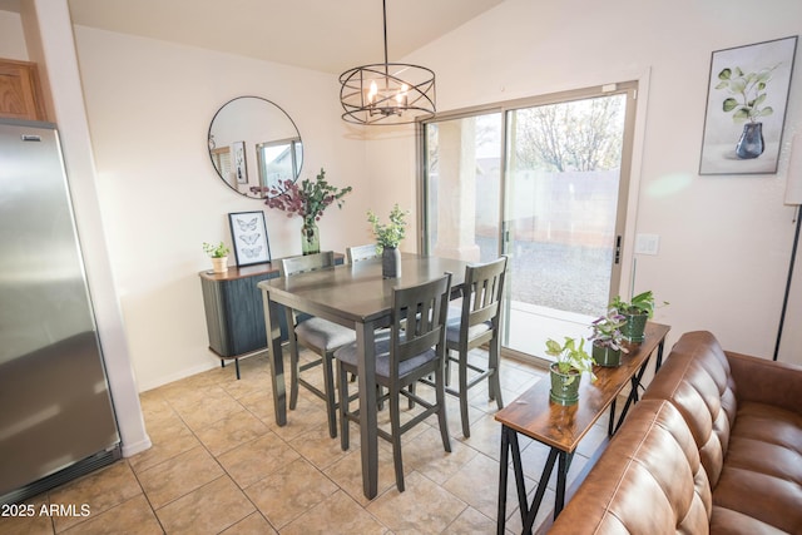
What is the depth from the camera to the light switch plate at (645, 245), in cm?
258.8
